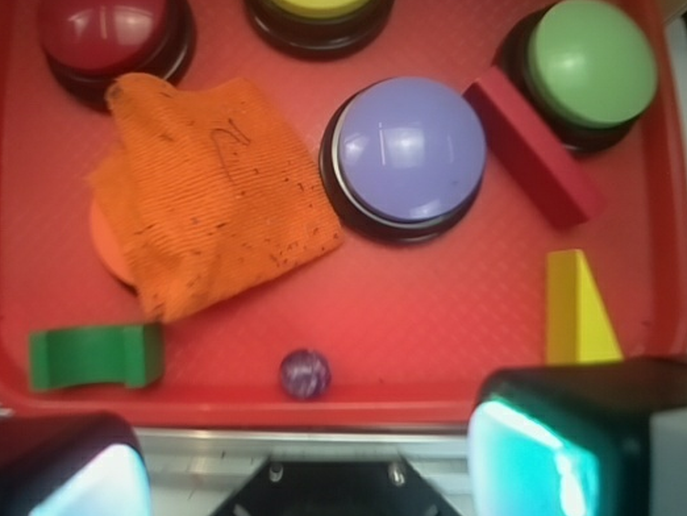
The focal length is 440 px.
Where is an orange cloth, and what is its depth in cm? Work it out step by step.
Position in the image: (209, 192)
Endpoints: (161, 81), (250, 286)
Apparent size = √((250 - 161)² + (286 - 81)²) = 223 px
Real size ≈ 10.1 cm
Depth = focal length · real size / apparent size = 440 · 10.1 / 223 = 19.9 cm
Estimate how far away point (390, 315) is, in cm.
23.5
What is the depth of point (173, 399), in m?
0.227
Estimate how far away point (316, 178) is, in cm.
22.4
